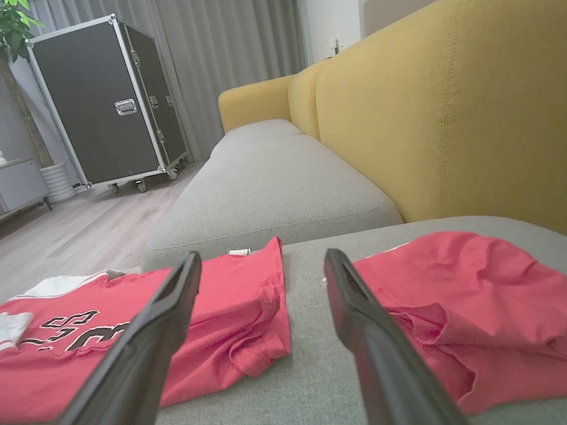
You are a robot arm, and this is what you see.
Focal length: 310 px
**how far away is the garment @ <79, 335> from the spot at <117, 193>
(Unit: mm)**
2866 mm

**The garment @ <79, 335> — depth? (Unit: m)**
0.289 m

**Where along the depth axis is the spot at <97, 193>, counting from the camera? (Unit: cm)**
292.2 cm

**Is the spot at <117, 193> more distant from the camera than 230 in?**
nope

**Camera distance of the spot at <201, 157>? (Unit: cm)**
364.5 cm

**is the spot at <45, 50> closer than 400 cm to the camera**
yep

